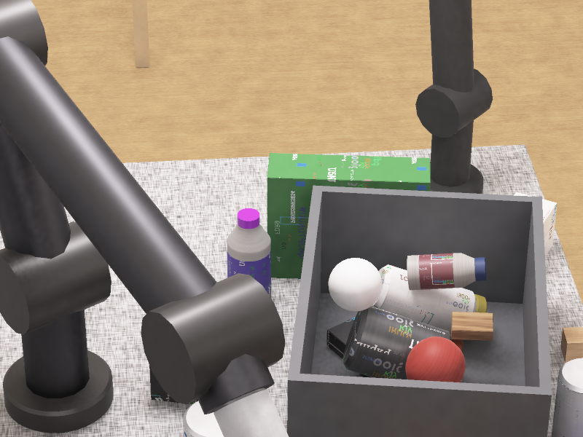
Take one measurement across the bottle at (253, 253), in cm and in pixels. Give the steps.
Actual size ≈ 5.8 cm
Edges: (227, 253), (270, 253)
Size in the image = 270 - 227 = 43 px
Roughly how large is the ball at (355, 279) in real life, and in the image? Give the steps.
Actual size ≈ 6.6 cm
Edges: (355, 258), (355, 311)
Size in the image = 311 - 258 = 53 px
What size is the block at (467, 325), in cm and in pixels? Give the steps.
Actual size ≈ 5.2 cm
Edges: (451, 325), (492, 326)
Size in the image = sqrt((492 - 451)^2 + (326 - 325)^2) = 41 px
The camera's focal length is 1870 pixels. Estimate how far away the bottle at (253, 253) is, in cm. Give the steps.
Depth = focal length * actual size / size in the image = 1870 * 5.8 / 43 = 252.2 cm
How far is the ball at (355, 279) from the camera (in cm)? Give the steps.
Depth = focal length * actual size / size in the image = 1870 * 6.6 / 53 = 232.9 cm
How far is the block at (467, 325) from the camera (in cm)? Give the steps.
Depth = focal length * actual size / size in the image = 1870 * 5.2 / 41 = 237.2 cm
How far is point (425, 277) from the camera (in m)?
2.373
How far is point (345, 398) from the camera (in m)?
2.149
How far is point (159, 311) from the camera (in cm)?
193.4
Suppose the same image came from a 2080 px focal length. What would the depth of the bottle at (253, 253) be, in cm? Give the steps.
Depth = focal length * actual size / size in the image = 2080 * 5.8 / 43 = 280.6 cm
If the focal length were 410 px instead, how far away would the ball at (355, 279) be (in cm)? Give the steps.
Depth = focal length * actual size / size in the image = 410 * 6.6 / 53 = 51.1 cm
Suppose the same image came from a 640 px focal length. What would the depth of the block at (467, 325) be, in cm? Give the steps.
Depth = focal length * actual size / size in the image = 640 * 5.2 / 41 = 81.2 cm
